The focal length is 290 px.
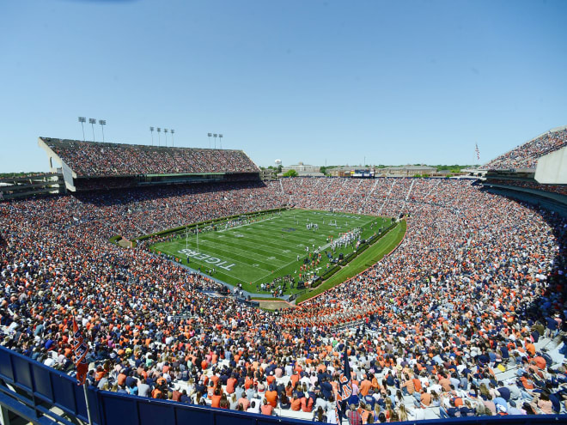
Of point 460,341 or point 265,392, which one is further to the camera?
point 460,341

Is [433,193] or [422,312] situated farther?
[433,193]

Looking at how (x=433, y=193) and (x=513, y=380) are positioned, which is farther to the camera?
(x=433, y=193)

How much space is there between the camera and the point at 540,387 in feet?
24.4

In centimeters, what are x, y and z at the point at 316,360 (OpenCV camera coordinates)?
(126, 564, 1097)

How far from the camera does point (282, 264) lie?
3102 centimetres

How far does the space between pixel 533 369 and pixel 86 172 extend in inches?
2063

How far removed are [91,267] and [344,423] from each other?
793 inches

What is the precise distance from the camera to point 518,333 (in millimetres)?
10766

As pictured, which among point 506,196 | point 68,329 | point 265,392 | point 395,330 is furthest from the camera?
point 506,196

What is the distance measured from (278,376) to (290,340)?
446cm

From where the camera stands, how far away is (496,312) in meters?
13.1

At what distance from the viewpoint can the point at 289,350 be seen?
12.2 meters

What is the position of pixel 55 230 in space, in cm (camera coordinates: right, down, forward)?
(-2342, 185, 2952)

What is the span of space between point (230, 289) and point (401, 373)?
1775 cm

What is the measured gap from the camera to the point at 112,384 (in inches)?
317

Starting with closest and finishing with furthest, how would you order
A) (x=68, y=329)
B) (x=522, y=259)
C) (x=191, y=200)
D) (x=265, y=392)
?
(x=265, y=392), (x=68, y=329), (x=522, y=259), (x=191, y=200)

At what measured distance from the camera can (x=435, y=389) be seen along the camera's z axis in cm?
813

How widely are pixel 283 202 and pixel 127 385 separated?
196 feet

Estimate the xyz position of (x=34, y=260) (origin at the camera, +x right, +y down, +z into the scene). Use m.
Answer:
(-15.63, 3.02, 18.06)

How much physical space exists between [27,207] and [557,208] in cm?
5701

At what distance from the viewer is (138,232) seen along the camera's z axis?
128ft

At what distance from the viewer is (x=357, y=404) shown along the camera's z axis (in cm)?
726
